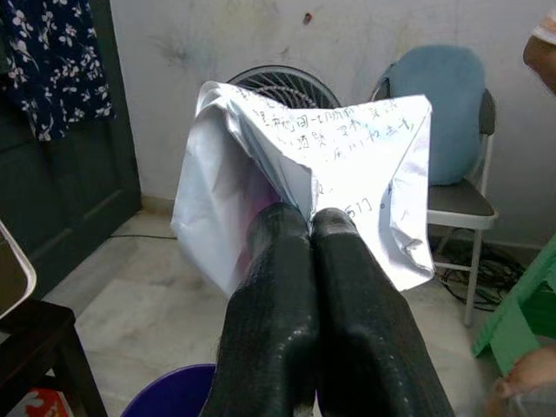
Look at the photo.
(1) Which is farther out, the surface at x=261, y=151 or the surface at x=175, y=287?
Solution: surface at x=175, y=287
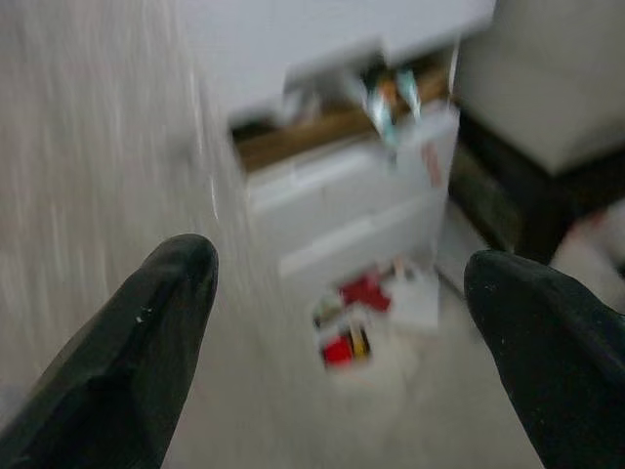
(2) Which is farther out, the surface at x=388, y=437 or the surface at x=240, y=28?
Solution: surface at x=388, y=437
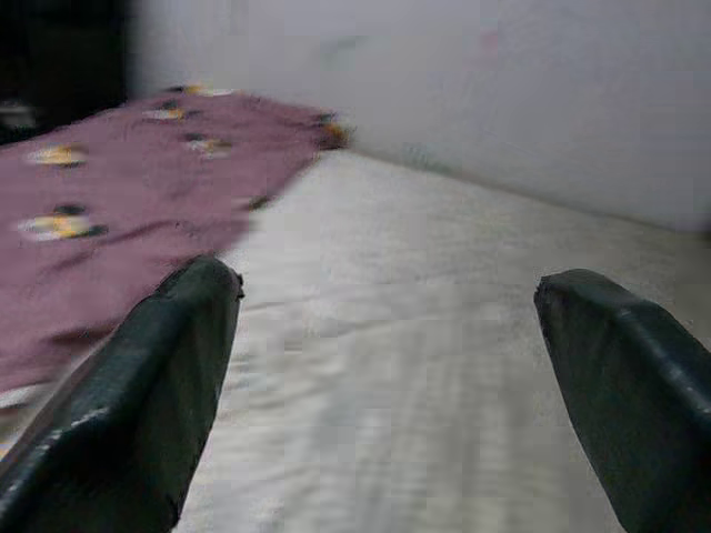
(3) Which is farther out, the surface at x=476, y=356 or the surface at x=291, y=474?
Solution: surface at x=476, y=356
